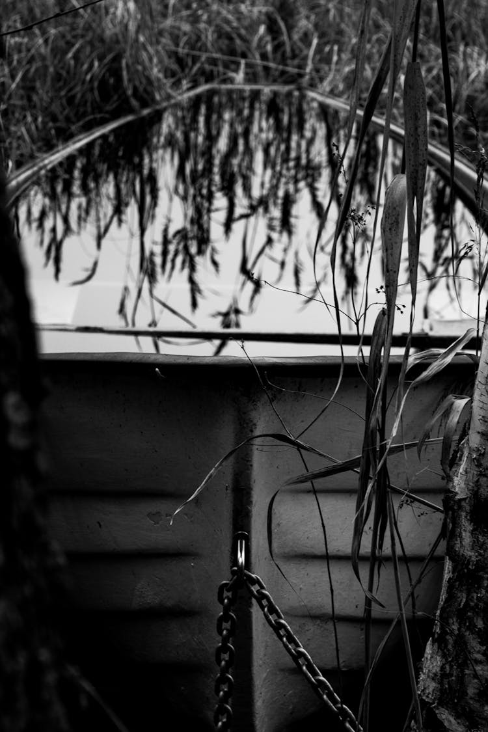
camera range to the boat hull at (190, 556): 240.4 cm
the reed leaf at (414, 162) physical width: 3.1 cm
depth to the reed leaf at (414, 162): 182.5 cm
